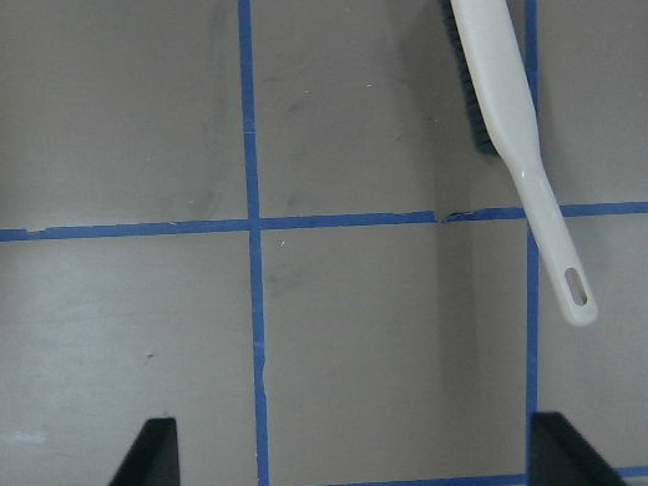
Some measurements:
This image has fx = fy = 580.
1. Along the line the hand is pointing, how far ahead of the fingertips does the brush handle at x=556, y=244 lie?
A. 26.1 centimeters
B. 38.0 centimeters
A
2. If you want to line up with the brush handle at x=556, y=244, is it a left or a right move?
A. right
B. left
A
